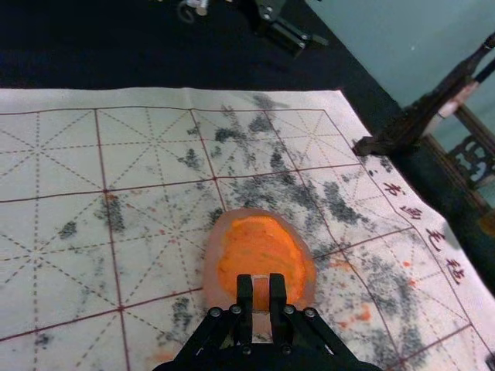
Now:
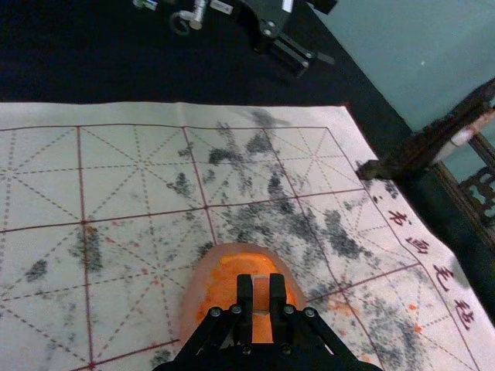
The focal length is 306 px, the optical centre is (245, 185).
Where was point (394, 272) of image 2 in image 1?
[389, 234]
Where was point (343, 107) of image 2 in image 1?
[339, 91]
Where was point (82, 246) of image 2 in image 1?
[105, 210]
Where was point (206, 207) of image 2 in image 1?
[214, 178]
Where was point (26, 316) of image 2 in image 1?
[62, 267]
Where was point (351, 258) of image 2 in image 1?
[349, 223]
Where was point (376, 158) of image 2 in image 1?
[370, 135]
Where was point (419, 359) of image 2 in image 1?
[413, 307]
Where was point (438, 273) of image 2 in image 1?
[431, 236]
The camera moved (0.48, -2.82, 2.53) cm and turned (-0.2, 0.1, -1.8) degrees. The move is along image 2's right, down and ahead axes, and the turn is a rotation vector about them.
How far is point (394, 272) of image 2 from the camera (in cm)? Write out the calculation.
Match in image 1: (389, 234)
Lens distortion: small
Without the rotation = (389, 234) rotated by (0.2, -0.1, 1.8) degrees = (387, 237)
Disparity in y = 237 - 272 = -35 px
Pixels from centre = 237 - 185 = 52 px
Depth = (focal length * move down - pixels from centre * move ahead) / disparity = (306 * (-2.82) - 52 * 2.53) / (-35) = (-862.92 - 131.56) / (-35) = -994.48 / (-35) = 28.4 cm
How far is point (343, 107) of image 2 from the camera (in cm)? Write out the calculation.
Match in image 1: (339, 91)
Lens distortion: small
Without the rotation = (339, 91) rotated by (0.2, -0.1, 1.8) degrees = (341, 93)
Disparity in y = 93 - 107 = -14 px
Pixels from centre = 93 - 185 = -92 px
Depth = (focal length * move down - pixels from centre * move ahead) / disparity = (306 * (-2.82) - (-92) * 2.53) / (-14) = (-862.92 - (-232.76)) / (-14) = -630.16 / (-14) = 45.0 cm
